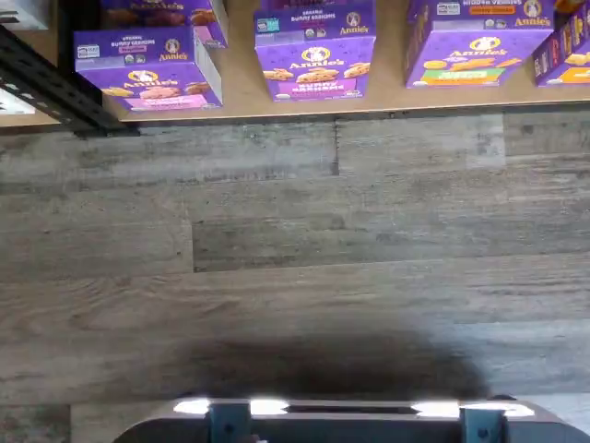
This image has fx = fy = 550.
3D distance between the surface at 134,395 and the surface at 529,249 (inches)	25.8
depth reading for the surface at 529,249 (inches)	34.1
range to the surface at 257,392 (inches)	34.0
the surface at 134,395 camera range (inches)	34.4
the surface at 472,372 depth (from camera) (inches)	33.5
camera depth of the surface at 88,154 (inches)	36.1
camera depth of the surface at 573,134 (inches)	34.7
